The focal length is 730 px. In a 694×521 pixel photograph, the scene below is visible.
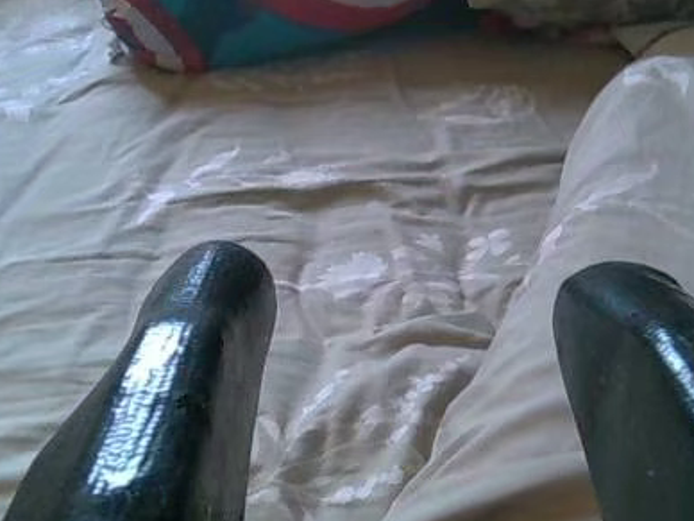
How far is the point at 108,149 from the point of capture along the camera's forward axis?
31.10 inches

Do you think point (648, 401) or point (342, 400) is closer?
point (648, 401)

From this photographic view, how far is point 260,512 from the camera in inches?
17.08

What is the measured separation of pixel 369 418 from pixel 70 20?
2.788 ft

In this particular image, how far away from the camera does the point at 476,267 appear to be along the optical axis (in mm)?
627

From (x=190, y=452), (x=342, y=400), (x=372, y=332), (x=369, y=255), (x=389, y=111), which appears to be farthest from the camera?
(x=389, y=111)

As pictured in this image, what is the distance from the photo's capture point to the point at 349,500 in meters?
0.444

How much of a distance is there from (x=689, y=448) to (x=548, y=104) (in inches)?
31.11

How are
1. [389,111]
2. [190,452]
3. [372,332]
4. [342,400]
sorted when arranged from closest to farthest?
1. [190,452]
2. [342,400]
3. [372,332]
4. [389,111]

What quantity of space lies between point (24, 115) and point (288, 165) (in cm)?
34.7

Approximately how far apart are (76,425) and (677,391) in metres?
0.058

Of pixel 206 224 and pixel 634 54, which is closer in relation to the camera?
pixel 206 224

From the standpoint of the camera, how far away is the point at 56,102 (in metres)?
0.874

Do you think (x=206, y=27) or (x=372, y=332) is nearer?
(x=372, y=332)

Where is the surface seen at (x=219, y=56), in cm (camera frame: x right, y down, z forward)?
(-15.6, -24.9, 88.1)

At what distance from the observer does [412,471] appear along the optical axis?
44.5cm

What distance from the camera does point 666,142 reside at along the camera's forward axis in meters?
0.563

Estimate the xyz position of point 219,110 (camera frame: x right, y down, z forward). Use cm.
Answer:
(-14.9, -17.4, 84.0)

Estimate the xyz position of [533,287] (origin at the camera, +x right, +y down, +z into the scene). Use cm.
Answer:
(12.4, 1.8, 47.6)

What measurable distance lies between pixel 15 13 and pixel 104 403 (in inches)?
47.17

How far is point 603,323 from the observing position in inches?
3.49

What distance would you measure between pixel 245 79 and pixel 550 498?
27.18 inches

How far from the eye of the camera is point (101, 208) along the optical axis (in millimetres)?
708
